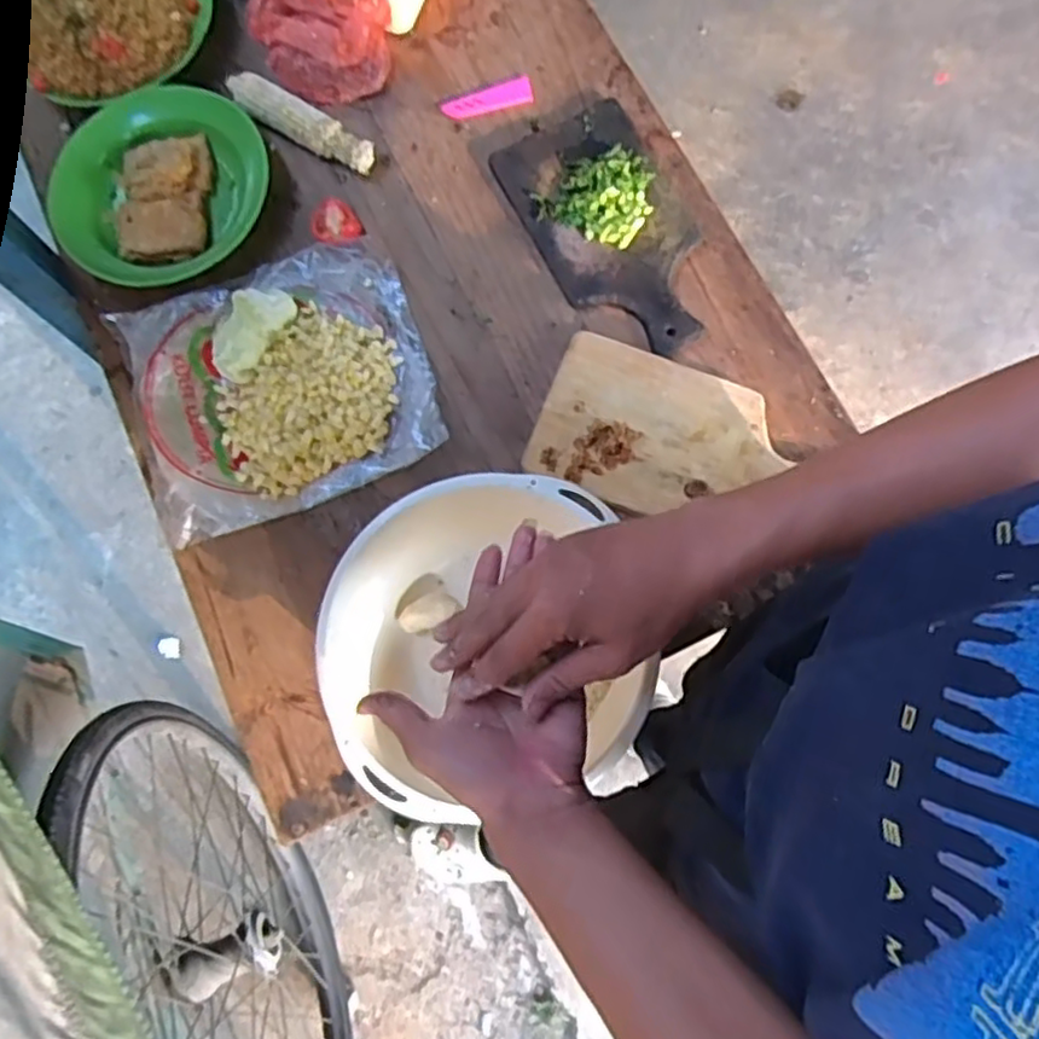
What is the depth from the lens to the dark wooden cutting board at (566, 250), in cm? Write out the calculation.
Edges: (534, 129), (672, 358)
True span parallel to the image plane ≈ 25.0 cm
Span in pixels = √((672 - 534)² + (358 - 129)²) = 267 px
Focal length ≈ 780 px
Depth = focal length × true span / span in pixels = 780 × 25.0 / 267 = 73.0 cm
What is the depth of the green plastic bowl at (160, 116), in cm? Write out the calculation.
Edges: (47, 186), (270, 186)
True span parallel to the image plane ≈ 21.7 cm
Span in pixels = 270 - 47 = 223 px
Depth = focal length × true span / span in pixels = 780 × 21.7 / 223 = 75.9 cm
